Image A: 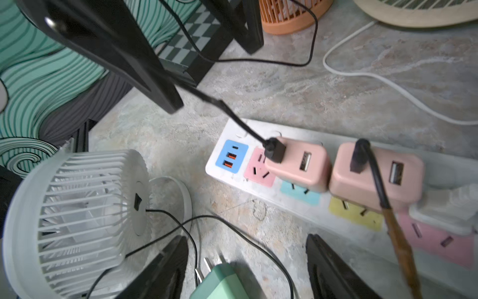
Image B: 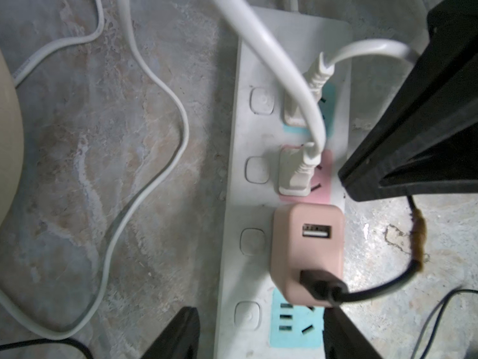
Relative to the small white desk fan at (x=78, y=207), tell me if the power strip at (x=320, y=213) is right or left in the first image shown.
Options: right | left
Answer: right
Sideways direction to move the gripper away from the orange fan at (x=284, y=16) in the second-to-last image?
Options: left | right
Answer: left
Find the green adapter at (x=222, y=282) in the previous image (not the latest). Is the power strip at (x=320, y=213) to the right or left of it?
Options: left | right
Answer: right
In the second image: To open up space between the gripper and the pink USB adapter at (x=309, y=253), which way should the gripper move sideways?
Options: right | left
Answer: left
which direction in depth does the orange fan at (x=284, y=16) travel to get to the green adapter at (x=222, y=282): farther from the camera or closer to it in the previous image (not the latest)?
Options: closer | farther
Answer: closer
